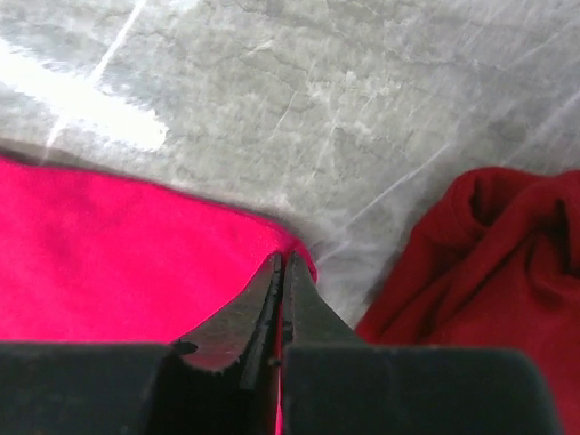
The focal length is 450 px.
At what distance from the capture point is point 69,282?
6.80 inches

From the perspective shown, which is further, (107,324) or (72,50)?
(107,324)

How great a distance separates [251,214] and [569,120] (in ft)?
0.341

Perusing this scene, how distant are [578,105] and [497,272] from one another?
55mm

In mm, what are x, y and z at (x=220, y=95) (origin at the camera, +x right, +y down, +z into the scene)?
(-21, -38, 139)

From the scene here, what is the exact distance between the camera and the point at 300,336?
0.266ft

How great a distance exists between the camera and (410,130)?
0.137 m

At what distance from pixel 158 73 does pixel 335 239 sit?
0.079 m

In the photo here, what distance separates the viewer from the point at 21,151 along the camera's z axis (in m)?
0.154

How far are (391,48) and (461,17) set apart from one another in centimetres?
2.1

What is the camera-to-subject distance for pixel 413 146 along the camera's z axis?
0.458 ft

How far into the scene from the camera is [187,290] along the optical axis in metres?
0.170

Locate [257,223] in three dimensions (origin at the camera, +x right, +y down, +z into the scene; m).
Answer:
(-0.011, 0.002, 0.154)

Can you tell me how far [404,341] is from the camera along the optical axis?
0.488 feet

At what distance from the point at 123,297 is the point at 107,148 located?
58 millimetres

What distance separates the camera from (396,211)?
15.0 cm

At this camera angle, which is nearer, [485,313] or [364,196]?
[485,313]

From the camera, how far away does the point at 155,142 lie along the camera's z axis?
0.485 ft

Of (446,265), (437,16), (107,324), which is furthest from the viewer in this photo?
(107,324)

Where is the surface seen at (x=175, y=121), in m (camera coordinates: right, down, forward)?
(-0.037, -0.031, 0.144)

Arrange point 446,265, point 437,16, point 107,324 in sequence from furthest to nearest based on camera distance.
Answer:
point 107,324 > point 446,265 > point 437,16
